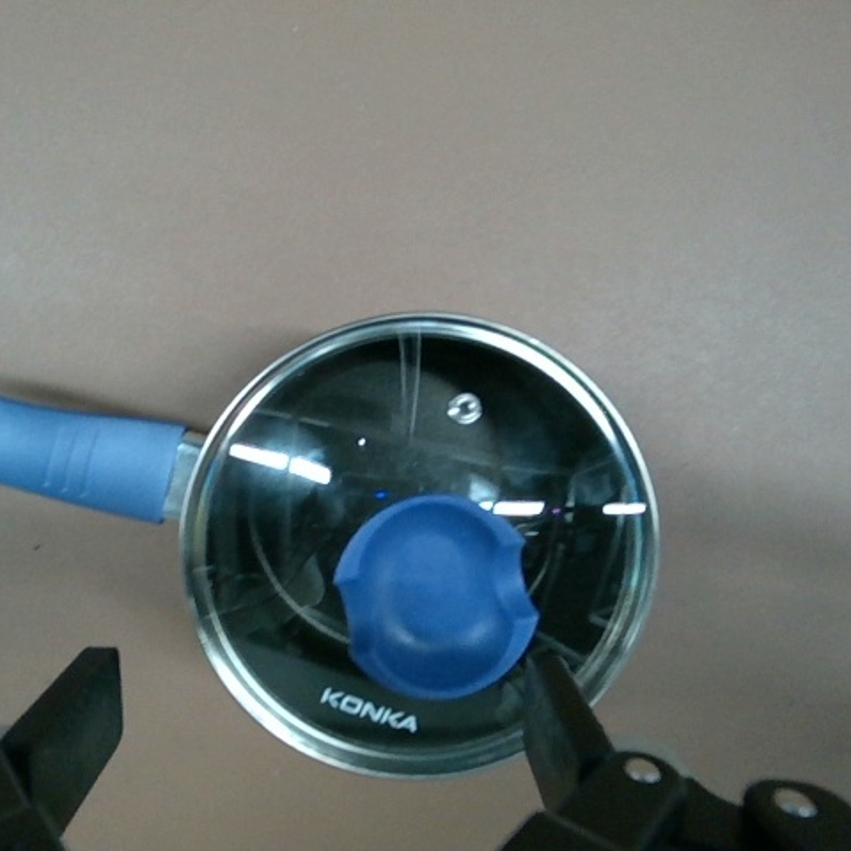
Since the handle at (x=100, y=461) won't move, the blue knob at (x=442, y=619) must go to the left in the image to meet it.
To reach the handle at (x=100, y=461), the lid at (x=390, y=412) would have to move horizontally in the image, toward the left.
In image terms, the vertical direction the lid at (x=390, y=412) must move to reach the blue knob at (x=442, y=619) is down.
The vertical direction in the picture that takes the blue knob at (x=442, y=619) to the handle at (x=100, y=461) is up.
